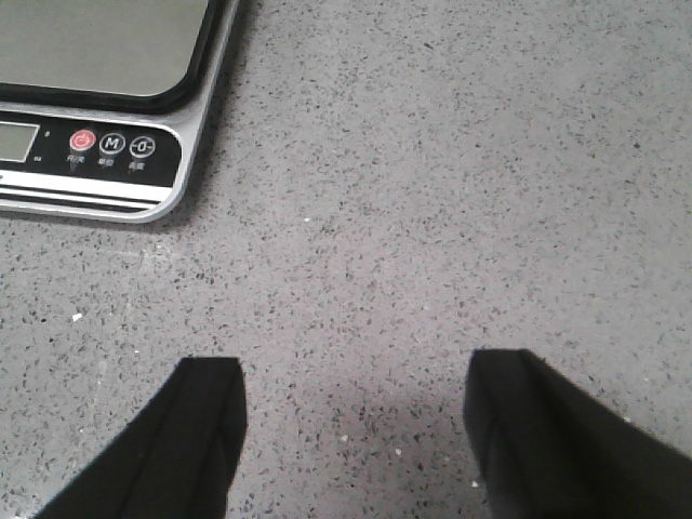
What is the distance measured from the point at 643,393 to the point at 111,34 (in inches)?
11.73

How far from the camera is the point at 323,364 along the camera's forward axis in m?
0.231

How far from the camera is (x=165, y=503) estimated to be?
79mm

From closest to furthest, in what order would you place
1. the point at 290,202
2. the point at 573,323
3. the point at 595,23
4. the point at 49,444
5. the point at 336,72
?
the point at 49,444 → the point at 573,323 → the point at 290,202 → the point at 336,72 → the point at 595,23

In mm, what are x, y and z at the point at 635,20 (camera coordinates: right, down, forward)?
(180, -139, 330)

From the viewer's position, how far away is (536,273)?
0.829 feet

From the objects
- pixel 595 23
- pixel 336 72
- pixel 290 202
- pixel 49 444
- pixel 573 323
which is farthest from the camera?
pixel 595 23

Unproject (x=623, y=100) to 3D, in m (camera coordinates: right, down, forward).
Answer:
(0.157, -0.082, 0.301)

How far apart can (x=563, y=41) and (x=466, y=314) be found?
187 mm

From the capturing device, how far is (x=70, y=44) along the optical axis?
265 millimetres

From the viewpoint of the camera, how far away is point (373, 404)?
224 mm

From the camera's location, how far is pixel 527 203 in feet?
0.884

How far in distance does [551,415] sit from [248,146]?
8.92 inches

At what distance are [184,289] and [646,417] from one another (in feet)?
0.679

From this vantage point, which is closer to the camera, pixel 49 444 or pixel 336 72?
pixel 49 444

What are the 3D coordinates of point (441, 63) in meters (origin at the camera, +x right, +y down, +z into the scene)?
(0.058, -0.107, 0.312)

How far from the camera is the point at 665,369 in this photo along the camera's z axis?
23.3 cm

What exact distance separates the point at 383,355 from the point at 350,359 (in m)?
0.014

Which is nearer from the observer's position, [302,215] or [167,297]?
[167,297]

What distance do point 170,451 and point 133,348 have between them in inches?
6.12

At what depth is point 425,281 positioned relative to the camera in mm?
249

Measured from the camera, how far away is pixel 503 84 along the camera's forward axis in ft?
0.999

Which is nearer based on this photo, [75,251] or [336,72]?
[75,251]
